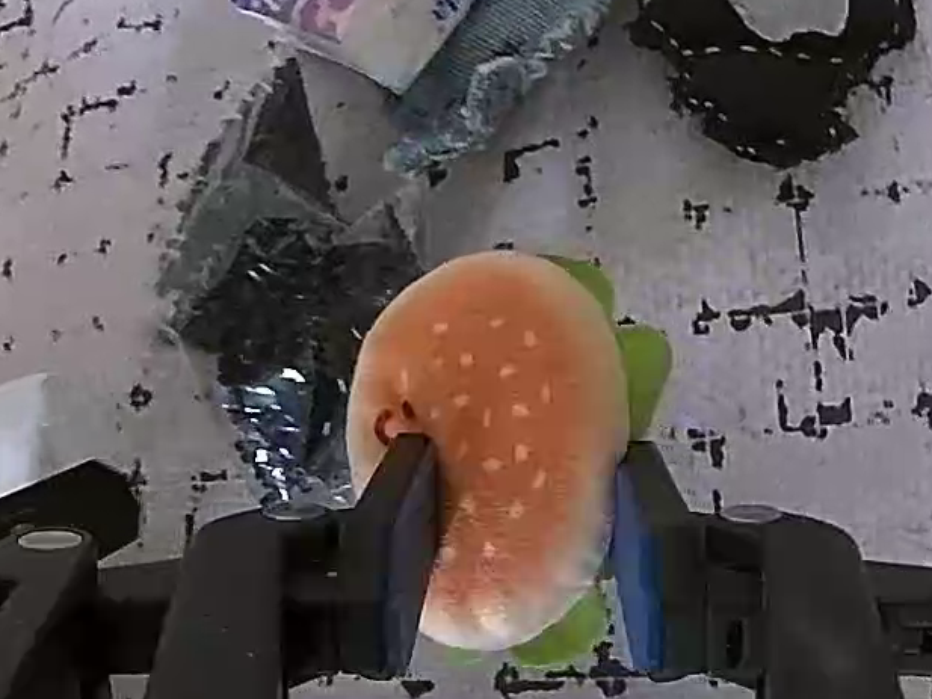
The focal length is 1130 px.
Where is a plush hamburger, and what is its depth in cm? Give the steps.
Location: (497, 357)
Endpoints: (488, 252), (488, 648)
Apparent span = 648 − 252 = 396 px
Physical span ≈ 5.2 cm
Distance = focal length × physical span / apparent span = 1130 × 5.2 / 396 = 14.8 cm
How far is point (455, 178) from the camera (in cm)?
23.9
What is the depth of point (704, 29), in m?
0.210
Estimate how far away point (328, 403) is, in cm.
21.3
